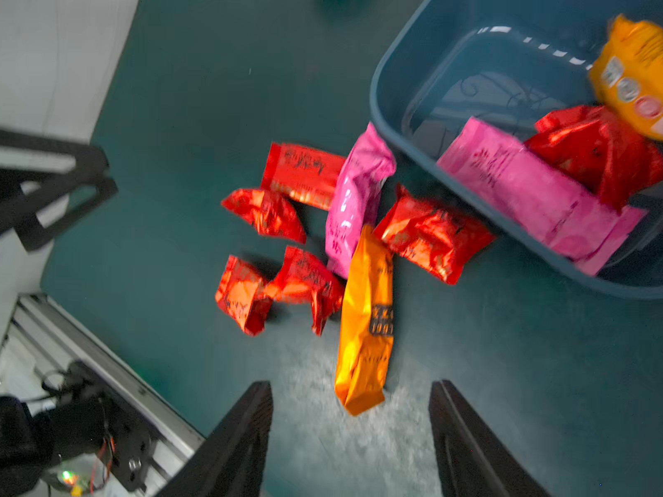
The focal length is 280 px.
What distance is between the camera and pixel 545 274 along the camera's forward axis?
0.224m

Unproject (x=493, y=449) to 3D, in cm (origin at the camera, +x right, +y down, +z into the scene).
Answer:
(3.7, 4.3, 6.3)

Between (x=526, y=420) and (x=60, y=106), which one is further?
(x=60, y=106)

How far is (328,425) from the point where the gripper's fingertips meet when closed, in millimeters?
205

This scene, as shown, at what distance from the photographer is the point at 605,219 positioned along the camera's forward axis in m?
0.189

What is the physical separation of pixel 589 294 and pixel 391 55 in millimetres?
239

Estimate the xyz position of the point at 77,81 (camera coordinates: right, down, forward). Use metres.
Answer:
(-0.431, -0.264, 0.476)

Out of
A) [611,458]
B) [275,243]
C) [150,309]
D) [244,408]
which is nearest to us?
[244,408]

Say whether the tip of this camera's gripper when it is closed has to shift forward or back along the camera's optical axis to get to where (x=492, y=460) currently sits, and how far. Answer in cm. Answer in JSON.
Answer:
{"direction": "back", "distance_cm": 3.5}

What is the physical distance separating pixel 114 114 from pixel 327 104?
0.414m

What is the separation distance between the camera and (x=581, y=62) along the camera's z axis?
23.2 cm

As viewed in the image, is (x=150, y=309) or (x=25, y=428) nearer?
(x=25, y=428)

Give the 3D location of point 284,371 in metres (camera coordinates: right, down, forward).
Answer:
(-0.049, 0.121, 0.295)

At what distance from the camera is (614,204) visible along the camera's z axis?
0.189 metres

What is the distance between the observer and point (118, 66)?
0.512m

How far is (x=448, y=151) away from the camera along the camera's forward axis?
24.0 cm

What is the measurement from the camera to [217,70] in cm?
41.2

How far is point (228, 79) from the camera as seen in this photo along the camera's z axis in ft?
1.310

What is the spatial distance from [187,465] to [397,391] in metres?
0.219

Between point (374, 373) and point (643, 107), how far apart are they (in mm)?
253

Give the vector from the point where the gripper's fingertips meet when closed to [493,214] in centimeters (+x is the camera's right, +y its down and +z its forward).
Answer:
(10.5, -7.1, 8.6)

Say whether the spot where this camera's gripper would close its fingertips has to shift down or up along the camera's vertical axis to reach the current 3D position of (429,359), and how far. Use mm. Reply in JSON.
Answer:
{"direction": "down", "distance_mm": 41}

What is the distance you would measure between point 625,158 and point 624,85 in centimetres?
4.5

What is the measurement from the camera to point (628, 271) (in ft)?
0.665

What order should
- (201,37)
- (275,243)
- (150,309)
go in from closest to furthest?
(275,243) < (150,309) < (201,37)

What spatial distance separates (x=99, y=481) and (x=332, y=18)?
61.7 centimetres

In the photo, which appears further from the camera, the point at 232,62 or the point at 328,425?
the point at 232,62
